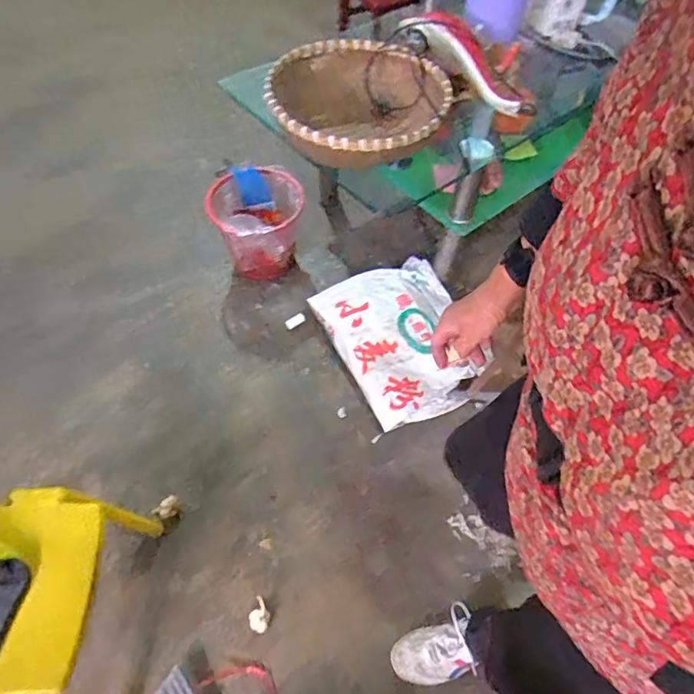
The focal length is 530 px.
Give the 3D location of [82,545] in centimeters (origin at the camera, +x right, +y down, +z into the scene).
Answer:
(-41.9, 31.5, 84.7)

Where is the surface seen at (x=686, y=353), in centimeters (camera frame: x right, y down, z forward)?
(12.4, 0.2, 19.5)

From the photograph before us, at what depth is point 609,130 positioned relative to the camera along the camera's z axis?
26.8cm

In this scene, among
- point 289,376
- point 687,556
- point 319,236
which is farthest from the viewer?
point 319,236

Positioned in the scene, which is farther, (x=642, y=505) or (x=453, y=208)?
(x=453, y=208)

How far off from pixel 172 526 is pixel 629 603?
105.6 centimetres

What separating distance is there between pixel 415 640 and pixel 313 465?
0.414 meters

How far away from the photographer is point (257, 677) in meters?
0.969

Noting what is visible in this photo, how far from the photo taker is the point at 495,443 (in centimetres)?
78.2

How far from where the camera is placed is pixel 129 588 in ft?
3.478

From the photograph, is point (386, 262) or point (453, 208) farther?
point (386, 262)

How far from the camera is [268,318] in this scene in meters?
1.474

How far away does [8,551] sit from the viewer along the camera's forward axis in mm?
820

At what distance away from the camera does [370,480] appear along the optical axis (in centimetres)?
119.0

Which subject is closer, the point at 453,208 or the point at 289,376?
the point at 453,208

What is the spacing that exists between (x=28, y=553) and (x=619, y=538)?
88.9cm

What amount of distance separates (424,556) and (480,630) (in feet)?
0.746

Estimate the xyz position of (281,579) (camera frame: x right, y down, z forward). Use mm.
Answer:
(-132, 468, 1076)

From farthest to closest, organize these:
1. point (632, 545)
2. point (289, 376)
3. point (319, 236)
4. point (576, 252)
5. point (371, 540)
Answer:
point (319, 236)
point (289, 376)
point (371, 540)
point (576, 252)
point (632, 545)

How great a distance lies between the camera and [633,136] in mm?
231

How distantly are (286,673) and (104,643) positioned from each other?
0.347 metres

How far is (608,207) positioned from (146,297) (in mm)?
1432

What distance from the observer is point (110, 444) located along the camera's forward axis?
4.121 ft
